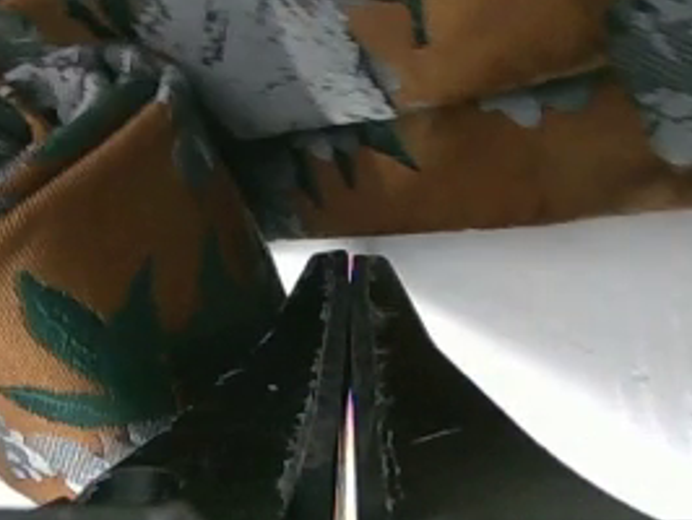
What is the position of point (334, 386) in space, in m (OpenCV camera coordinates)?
(-0.001, 0.013, 0.104)

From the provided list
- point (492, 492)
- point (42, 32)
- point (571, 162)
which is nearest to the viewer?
point (492, 492)

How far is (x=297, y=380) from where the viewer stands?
0.10 meters

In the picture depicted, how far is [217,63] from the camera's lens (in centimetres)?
11.5

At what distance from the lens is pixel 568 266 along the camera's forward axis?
0.14 meters

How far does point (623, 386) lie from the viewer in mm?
141

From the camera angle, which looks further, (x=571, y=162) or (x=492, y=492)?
(x=571, y=162)

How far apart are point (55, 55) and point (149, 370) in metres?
0.04

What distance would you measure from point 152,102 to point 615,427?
7.9 centimetres

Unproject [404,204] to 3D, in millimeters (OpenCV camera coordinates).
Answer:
(6, -6, 116)

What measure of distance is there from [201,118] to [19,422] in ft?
0.14

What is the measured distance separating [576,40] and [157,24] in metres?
0.05

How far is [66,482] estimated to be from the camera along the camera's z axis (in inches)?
4.99

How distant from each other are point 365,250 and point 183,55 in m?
0.05

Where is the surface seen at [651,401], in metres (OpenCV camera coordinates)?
(0.041, 0.019, 0.140)

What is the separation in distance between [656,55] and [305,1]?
37 millimetres

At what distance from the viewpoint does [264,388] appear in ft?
0.33

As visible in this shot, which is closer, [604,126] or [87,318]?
[604,126]

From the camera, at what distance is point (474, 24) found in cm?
8.9

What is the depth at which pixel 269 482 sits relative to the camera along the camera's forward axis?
0.256ft

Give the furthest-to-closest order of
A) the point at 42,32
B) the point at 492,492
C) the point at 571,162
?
the point at 42,32
the point at 571,162
the point at 492,492

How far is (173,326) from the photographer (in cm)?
12.2

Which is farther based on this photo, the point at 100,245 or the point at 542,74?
the point at 100,245
